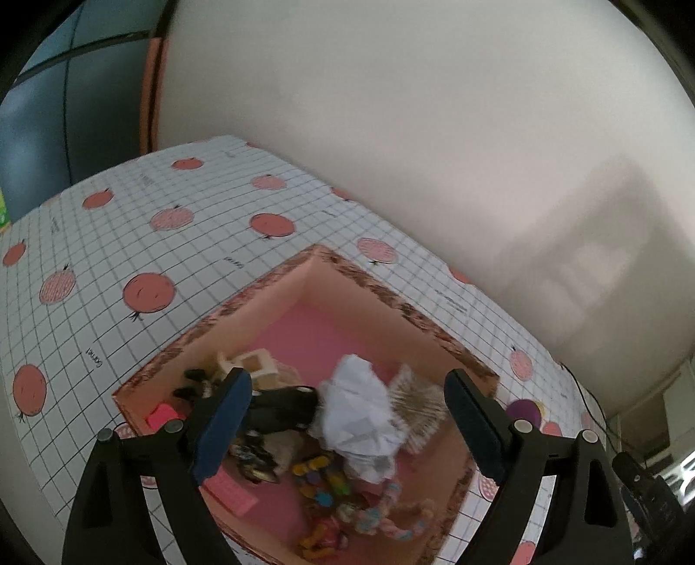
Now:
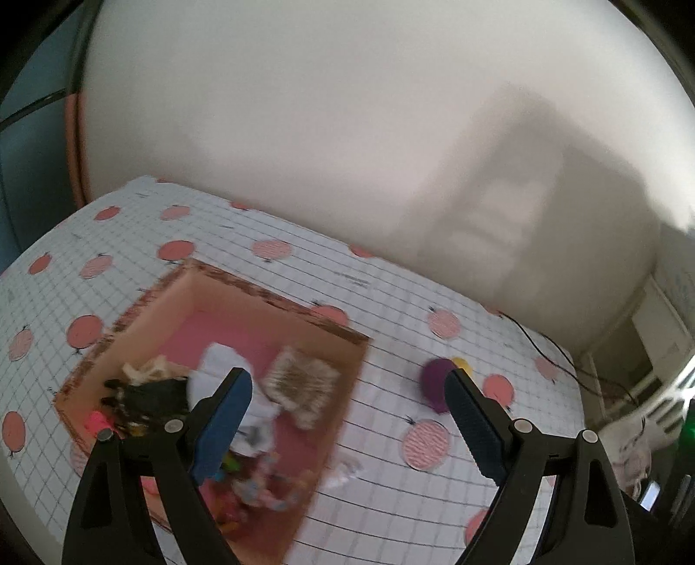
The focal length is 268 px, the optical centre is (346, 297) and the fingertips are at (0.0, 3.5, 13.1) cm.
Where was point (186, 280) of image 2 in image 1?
[307, 268]
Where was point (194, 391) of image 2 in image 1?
[333, 408]
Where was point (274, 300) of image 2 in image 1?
[415, 317]
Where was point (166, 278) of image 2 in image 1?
[291, 262]
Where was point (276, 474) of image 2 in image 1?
[399, 502]
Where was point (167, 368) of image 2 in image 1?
[278, 371]
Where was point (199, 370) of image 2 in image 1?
[333, 384]
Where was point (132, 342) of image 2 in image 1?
[232, 328]
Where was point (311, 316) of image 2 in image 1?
[449, 342]
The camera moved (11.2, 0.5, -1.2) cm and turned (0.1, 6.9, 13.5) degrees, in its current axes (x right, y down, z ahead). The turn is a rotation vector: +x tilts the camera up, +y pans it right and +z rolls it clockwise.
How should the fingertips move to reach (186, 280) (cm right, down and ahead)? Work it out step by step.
In image 1: (307, 268)
Lens distortion: too large to triangulate
Depth by eye ≈ 28.0 cm
Right of the camera ≈ -19.1 cm
Down from the camera ≈ -2.1 cm
From the fingertips = (right, down, depth) − fingertips = (-19.1, -2.1, 28.0) − (0.0, 3.5, 13.1) = (-19.1, -5.6, 14.9) cm
If I closed now, would that point be between the fingertips? no
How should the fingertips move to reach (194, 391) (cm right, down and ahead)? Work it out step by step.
In image 1: (333, 408)
Lens distortion: too large to triangulate
Depth by eye ≈ 18.3 cm
Right of the camera ≈ -12.3 cm
Down from the camera ≈ 7.6 cm
From the fingertips = (right, down, depth) − fingertips = (-12.3, 7.6, 18.3) − (0.0, 3.5, 13.1) = (-12.3, 4.1, 5.2) cm
If I closed now, would that point be between the fingertips? no
